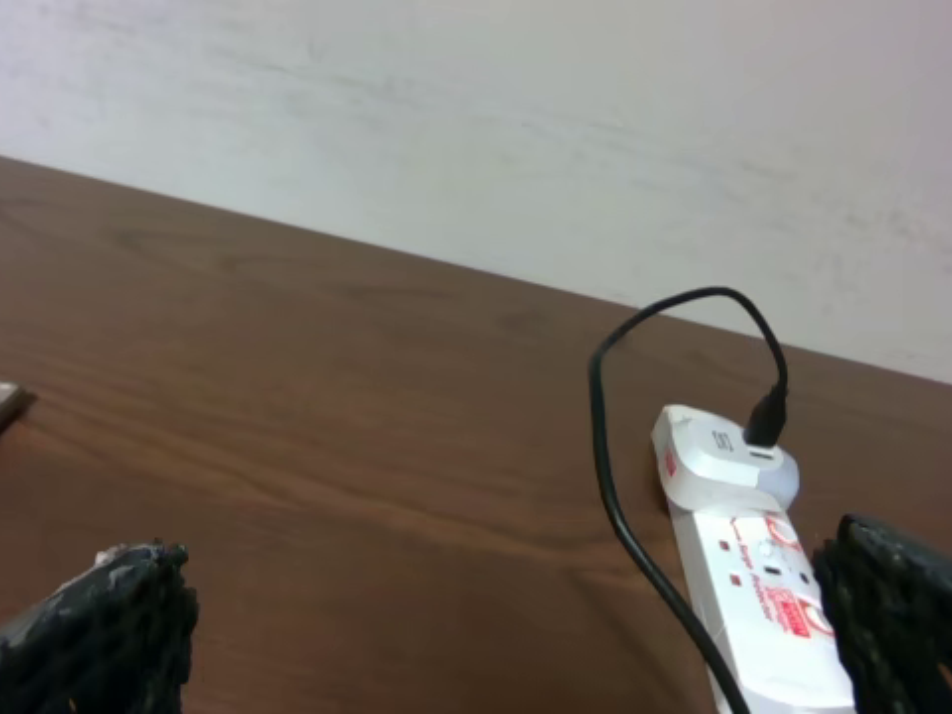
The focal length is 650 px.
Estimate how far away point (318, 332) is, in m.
0.465
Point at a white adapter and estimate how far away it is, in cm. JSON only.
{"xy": [730, 482], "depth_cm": 33.0}
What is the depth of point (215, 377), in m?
0.395
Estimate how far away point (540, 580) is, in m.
0.315
